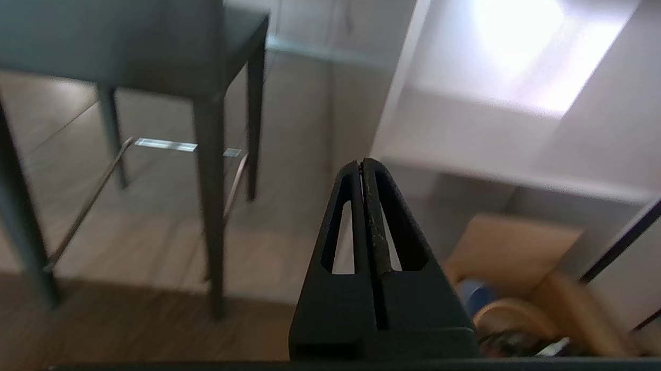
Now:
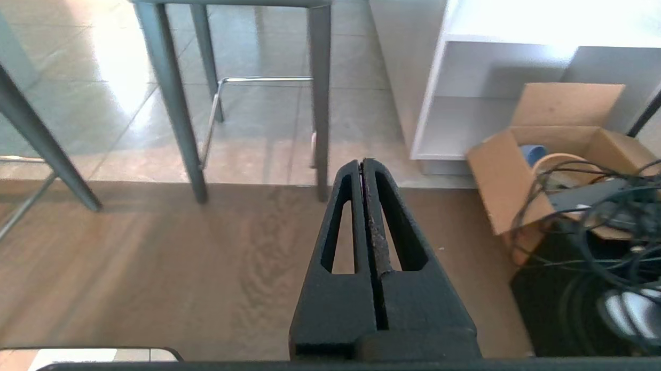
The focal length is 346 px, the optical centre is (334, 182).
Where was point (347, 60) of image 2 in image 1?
[295, 128]
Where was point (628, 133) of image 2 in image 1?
[581, 279]
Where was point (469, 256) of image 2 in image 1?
out of view
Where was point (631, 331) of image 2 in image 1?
out of view
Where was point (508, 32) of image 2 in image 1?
[452, 159]
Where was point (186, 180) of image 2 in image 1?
hidden
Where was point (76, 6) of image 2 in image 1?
hidden
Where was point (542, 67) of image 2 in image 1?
[494, 178]
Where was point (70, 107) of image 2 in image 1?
out of view
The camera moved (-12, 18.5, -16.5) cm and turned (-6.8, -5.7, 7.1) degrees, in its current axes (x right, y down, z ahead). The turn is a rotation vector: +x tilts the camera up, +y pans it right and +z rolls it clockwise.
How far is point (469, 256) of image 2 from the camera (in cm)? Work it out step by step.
Same point in image 1: out of view, so can't triangulate
Depth by eye ≈ 87.0 cm
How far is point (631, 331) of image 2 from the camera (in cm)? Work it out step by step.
Same point in image 1: out of view, so can't triangulate
Depth by eye ≈ 47.0 cm
